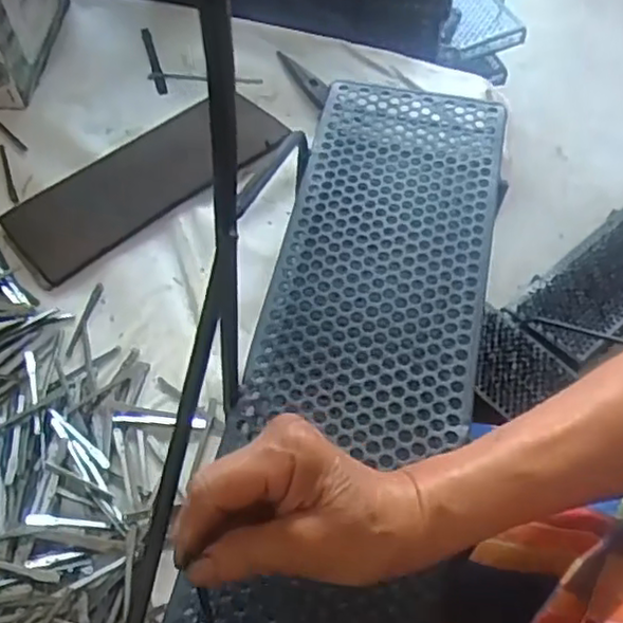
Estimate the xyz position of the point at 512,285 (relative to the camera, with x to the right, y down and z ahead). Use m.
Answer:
(0.363, -0.047, 1.303)

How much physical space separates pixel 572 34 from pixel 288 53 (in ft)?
3.767

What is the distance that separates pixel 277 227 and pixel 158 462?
9.15 inches

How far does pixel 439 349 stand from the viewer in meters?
0.464

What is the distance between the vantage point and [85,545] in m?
0.433

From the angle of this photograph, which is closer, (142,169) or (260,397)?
(260,397)

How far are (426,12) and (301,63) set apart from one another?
0.188 metres

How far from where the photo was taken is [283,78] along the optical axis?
27.87 inches

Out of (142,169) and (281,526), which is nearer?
(281,526)

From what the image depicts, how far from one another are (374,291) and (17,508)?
0.900 feet

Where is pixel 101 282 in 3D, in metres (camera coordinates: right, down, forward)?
(-0.168, -0.023, 0.553)

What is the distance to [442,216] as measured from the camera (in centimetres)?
52.4

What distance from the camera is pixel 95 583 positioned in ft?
1.391

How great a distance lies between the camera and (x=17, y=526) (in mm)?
426

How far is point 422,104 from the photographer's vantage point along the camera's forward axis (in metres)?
0.599

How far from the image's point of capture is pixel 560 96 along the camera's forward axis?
5.152 feet

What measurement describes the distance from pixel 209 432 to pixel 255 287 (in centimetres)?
13.7

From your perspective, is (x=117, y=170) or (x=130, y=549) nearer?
(x=130, y=549)

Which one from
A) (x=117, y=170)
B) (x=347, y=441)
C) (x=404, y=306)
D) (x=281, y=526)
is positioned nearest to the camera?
(x=281, y=526)

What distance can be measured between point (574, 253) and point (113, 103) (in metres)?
0.836

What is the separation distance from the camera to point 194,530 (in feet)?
1.016

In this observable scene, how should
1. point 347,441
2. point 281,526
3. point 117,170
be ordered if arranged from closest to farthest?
point 281,526
point 347,441
point 117,170

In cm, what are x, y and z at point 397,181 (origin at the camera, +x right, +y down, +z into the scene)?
(6.5, -9.9, 54.6)
